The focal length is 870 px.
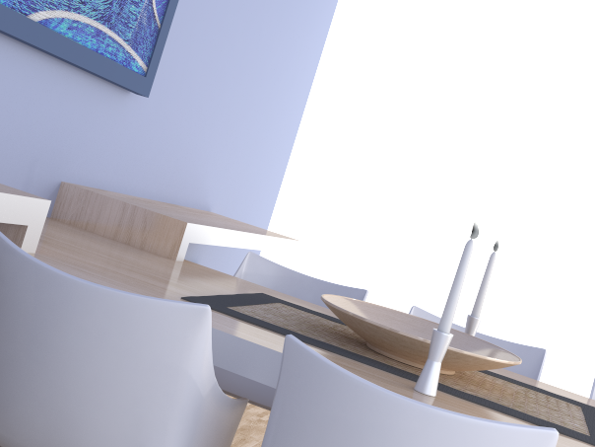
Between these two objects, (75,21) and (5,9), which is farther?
(75,21)

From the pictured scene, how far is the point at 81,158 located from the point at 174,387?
1.57 meters

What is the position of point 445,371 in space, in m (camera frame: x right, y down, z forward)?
(0.34, 0.34, 2.01)

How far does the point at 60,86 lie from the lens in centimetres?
265

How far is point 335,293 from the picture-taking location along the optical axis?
2943mm

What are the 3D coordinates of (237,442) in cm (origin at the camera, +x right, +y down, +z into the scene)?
(-24, 89, 358)

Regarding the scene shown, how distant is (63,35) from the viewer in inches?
97.1

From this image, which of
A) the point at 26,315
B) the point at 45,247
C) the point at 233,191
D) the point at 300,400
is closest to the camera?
the point at 300,400

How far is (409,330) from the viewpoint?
7.46ft

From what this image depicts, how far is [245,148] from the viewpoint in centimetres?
423

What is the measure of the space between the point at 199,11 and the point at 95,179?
0.81m

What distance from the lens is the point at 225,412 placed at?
1671 mm

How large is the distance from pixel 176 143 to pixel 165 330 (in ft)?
7.02

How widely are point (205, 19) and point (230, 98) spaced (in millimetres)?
521

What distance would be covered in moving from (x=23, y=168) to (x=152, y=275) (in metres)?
0.68

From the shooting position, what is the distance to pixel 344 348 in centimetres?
194

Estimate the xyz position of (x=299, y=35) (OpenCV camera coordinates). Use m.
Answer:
(0.01, -0.97, 4.46)

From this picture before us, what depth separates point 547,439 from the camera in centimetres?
128

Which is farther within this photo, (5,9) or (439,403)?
(5,9)

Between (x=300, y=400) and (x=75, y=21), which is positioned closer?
(x=300, y=400)

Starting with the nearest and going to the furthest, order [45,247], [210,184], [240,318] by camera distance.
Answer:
[240,318], [45,247], [210,184]

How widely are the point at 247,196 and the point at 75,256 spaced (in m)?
2.37

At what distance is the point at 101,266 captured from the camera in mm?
2062
